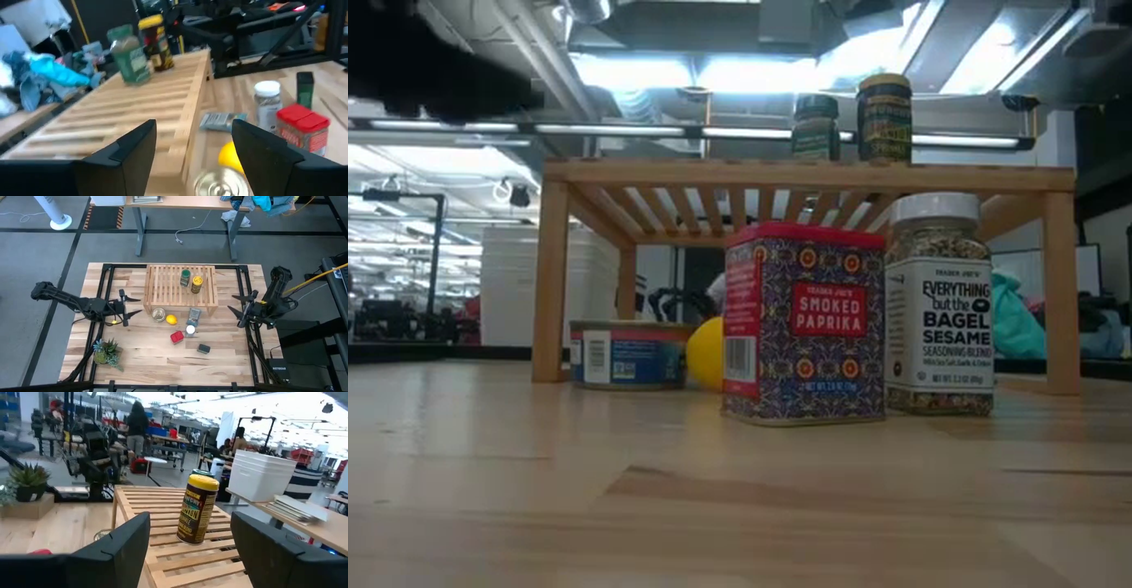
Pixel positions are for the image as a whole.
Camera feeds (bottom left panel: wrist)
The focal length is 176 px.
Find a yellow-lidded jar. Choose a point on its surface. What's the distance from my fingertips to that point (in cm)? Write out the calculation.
Where the fingertips would meet: pixel (190, 520), depth ≈ 10.9 cm
Yellow-lidded jar: pixel (197, 507), depth ≈ 26.7 cm
Forward = object depth - fingertip depth = 26.7 - 10.9 = 15.8 cm
Right of the fingertips ≈ 2.6 cm
Down from the fingertips ≈ 0.8 cm
Distance = sqrt(forward^2 + right^2 + down^2) = sqrt(15.8^2 + 2.6^2 + 0.8^2) = 16.0 cm
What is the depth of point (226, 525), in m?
0.38
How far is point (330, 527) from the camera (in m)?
1.05
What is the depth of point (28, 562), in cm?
3.3
